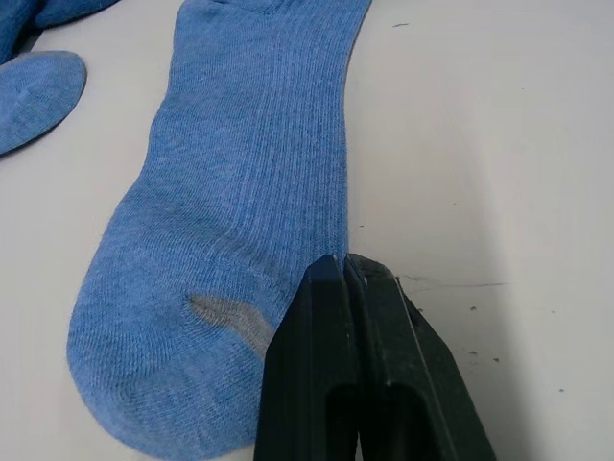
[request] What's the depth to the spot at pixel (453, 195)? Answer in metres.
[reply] Its depth is about 0.105 metres.
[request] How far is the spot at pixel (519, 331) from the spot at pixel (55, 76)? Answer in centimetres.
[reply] Just about 22.6 centimetres.
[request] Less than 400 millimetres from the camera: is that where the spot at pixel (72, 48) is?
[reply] Yes
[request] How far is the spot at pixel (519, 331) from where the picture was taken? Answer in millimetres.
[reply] The depth is 85 millimetres.
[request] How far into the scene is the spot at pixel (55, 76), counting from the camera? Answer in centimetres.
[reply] Approximately 18.8 centimetres.
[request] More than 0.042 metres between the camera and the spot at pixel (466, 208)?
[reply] Yes
